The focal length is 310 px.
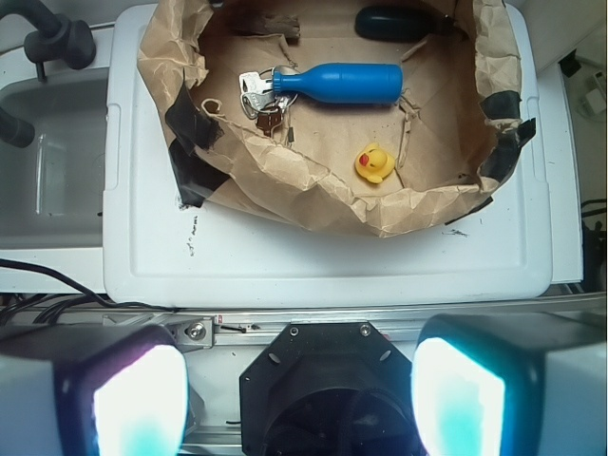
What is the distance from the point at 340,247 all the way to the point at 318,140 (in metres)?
0.100

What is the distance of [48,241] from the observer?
28.7cm

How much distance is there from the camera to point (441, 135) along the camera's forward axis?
0.282 meters

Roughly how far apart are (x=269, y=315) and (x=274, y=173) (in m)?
0.144

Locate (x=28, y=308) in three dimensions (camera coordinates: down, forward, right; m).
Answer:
(0.074, 0.284, -0.253)

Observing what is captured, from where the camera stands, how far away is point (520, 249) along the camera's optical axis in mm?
275

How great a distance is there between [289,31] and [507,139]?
0.692ft

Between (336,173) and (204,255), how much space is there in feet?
0.458

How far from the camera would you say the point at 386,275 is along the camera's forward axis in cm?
27.6

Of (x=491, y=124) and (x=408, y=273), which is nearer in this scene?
(x=491, y=124)

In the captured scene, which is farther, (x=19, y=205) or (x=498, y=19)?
(x=19, y=205)

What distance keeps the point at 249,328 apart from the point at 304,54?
0.845 ft

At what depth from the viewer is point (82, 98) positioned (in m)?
0.295

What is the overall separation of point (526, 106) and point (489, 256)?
0.487ft

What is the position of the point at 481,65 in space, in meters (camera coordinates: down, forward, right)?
(-0.107, 0.190, 0.123)

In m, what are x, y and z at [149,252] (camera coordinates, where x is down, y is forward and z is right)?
(0.018, 0.281, -0.126)

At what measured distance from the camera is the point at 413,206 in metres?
0.178

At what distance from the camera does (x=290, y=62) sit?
0.288 metres

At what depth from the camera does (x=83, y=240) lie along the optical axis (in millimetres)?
286

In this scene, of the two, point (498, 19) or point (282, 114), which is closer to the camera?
point (498, 19)

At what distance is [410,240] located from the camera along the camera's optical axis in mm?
277
